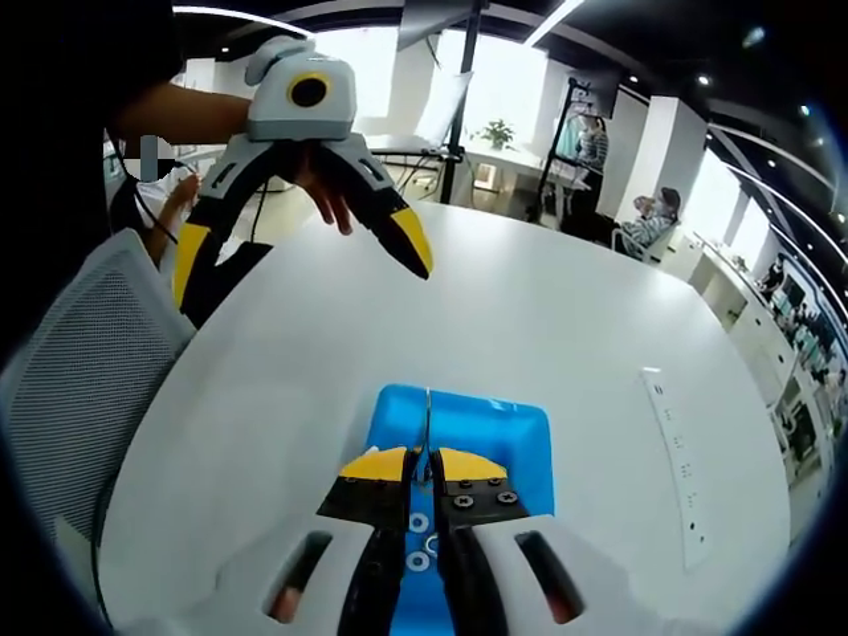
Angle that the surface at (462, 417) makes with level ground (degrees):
81 deg
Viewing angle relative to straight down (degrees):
49 deg
